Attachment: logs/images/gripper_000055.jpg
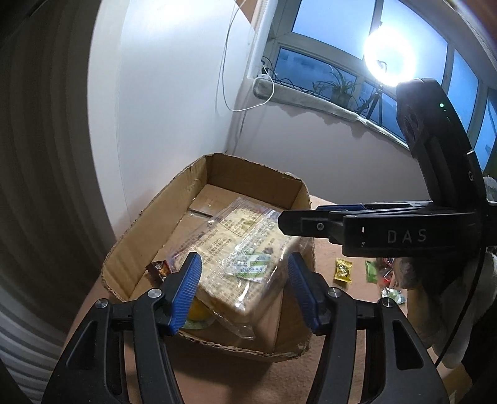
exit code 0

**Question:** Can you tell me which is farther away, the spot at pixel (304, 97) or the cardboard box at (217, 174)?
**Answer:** The spot at pixel (304, 97) is more distant.

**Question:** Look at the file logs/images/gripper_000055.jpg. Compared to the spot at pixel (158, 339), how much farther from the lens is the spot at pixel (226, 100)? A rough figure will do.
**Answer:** Around 45 cm deeper.

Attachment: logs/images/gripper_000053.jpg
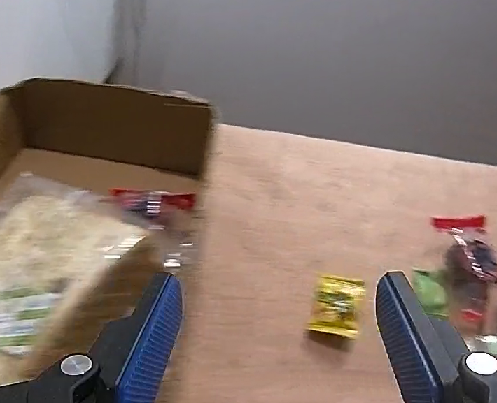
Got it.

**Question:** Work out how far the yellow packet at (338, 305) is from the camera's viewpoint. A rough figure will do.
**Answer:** About 25 cm from the camera.

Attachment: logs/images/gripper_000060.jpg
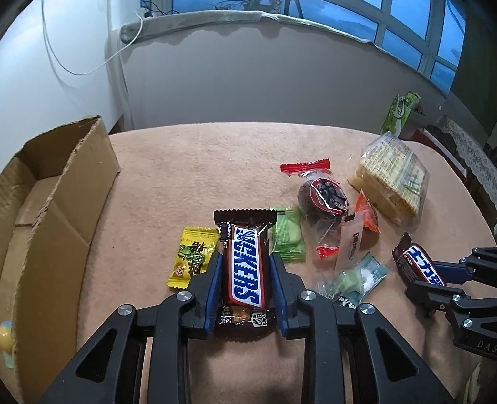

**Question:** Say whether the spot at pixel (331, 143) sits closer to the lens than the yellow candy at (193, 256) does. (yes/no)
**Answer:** No.

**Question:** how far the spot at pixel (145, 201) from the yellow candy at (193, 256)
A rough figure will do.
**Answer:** Just about 7 cm.

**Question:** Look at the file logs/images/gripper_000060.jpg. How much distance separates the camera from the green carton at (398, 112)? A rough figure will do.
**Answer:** Estimated at 63 cm.

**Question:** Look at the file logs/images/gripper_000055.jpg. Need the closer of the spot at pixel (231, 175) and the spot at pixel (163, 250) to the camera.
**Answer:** Closer: the spot at pixel (163, 250)

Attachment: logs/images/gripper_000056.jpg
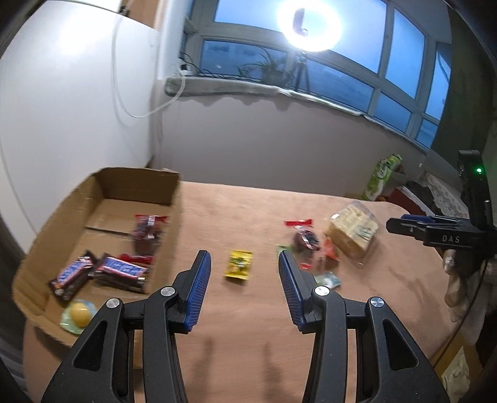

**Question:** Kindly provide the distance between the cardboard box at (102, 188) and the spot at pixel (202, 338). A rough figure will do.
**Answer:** 29 cm or so.

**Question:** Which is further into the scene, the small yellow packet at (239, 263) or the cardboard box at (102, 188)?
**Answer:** The cardboard box sits farther back.

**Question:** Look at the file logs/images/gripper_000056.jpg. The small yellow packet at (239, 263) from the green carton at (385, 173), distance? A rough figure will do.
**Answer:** Approximately 96 cm.

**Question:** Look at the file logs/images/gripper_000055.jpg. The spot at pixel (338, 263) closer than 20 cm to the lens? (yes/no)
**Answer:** No.

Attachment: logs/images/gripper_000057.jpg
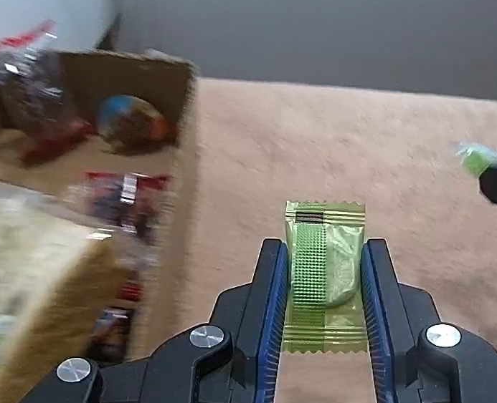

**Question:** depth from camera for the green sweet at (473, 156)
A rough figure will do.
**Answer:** Roughly 17 cm from the viewpoint.

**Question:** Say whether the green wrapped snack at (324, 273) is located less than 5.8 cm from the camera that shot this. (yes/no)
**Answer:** No.

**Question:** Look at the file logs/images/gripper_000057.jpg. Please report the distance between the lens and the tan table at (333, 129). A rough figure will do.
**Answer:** Estimated at 31 cm.

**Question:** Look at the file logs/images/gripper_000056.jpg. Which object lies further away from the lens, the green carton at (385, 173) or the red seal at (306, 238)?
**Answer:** Farther: the green carton

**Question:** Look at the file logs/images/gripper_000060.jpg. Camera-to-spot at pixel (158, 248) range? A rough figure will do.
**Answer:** Maybe 13 cm.

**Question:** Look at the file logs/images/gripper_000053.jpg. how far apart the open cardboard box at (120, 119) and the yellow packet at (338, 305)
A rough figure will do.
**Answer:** Roughly 20 cm in a straight line.

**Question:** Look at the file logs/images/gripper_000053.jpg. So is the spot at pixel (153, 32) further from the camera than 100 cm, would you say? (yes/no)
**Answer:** No.

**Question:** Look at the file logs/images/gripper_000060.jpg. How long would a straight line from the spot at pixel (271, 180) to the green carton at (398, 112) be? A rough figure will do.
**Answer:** About 88 cm, straight-line.

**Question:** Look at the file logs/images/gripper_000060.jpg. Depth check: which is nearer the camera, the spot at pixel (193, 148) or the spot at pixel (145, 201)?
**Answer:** The spot at pixel (145, 201) is closer to the camera.

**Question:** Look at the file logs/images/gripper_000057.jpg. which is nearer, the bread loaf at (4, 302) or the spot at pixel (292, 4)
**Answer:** That's the bread loaf at (4, 302).

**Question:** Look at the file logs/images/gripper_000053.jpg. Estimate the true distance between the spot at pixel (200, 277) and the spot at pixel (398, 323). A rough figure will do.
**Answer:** ~18 cm

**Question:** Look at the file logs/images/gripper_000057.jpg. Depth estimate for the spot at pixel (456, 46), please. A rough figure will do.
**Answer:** 72 cm from the camera.

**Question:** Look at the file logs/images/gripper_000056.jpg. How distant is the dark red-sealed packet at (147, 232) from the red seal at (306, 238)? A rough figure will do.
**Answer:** About 21 cm apart.

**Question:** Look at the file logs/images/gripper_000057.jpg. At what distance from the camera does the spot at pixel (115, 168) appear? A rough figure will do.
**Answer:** Roughly 27 cm.

